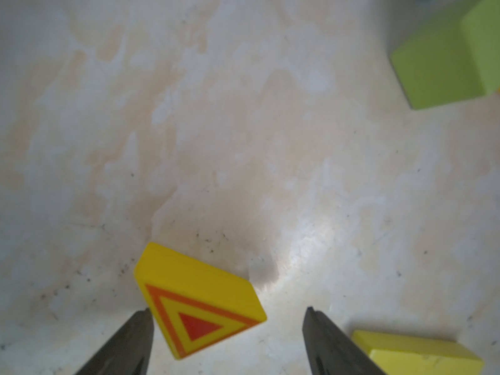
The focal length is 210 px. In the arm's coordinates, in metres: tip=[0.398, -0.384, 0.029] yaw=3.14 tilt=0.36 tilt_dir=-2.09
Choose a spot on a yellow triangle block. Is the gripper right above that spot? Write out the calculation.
Yellow triangle block: at (197, 301)
Spot straight below the gripper: (219, 304)
Offset right in the picture ≈ -0.012 m
Offset up in the picture ≈ 0.019 m
Picture right, in the arm's axes = (cos(yaw), sin(yaw)) = (cos(3.14), sin(3.14)) = (-1.000, 0.002)
Picture up, in the arm's axes = (-sin(yaw), cos(yaw)) = (-0.002, -1.000)
Move = offset right × picture right + offset up × picture up = -0.012 × (-1.000, 0.002) + 0.019 × (-0.002, -1.000) = (0.012, -0.019) m
New position = tip + move = (0.398, -0.384) + (0.012, -0.019) = (0.410, -0.403) m
Distance to move = √(0.012² + (-0.019)²) = 0.022 m
Lined up (within 0.02 m)? 0.022 ≥ 0.02, so no
